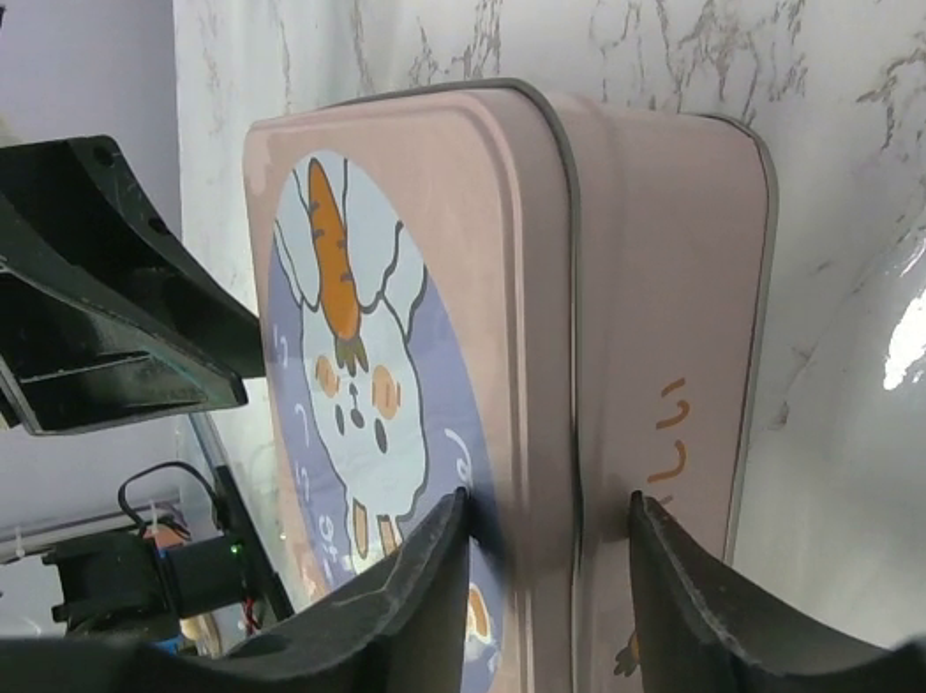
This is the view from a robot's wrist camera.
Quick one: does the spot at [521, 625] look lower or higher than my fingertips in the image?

lower

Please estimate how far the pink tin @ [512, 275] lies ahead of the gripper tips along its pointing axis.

roughly 0.5in

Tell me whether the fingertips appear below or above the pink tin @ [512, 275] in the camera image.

below

